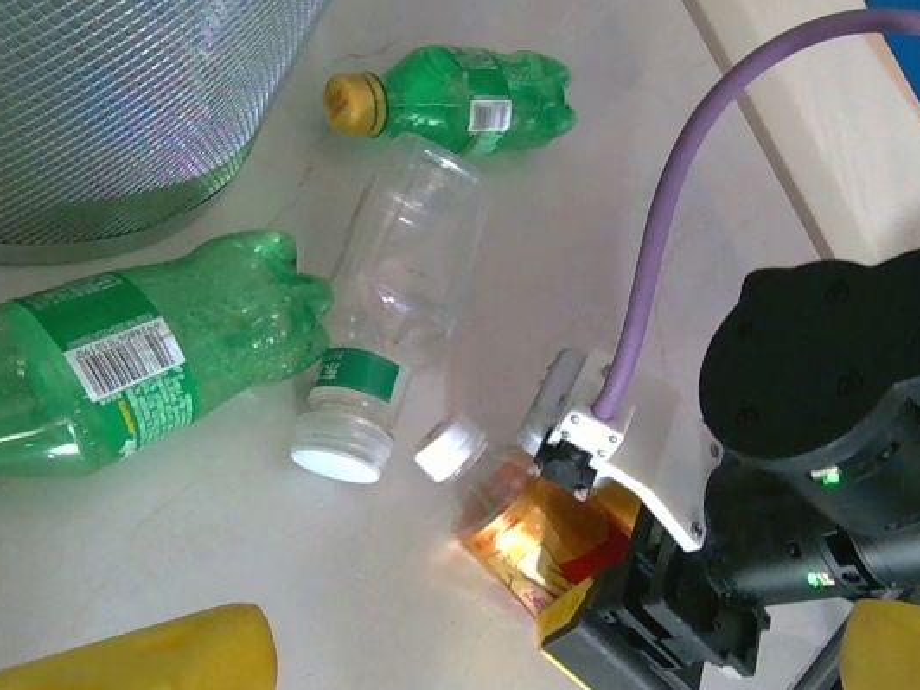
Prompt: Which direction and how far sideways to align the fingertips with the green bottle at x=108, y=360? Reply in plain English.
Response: To be in line with the green bottle at x=108, y=360, the fingertips should slide 140 mm to the left.

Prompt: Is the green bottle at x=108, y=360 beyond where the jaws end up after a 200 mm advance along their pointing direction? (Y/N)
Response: N

